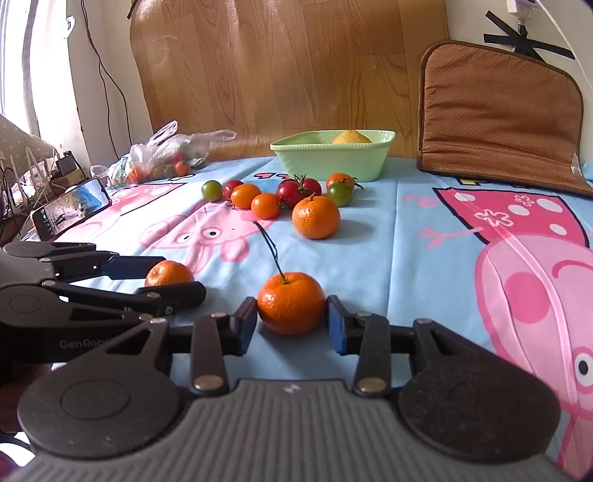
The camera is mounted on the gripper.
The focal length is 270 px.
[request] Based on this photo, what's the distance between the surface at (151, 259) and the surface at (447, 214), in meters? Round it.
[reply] Estimated: 0.27 meters.
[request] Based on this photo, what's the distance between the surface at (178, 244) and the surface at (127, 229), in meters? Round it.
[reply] Estimated: 0.11 meters.
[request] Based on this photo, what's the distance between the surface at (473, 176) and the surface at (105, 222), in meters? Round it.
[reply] Estimated: 0.55 meters.
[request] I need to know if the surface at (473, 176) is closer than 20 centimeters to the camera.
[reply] no
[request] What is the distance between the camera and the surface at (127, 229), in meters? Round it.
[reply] About 0.32 meters.
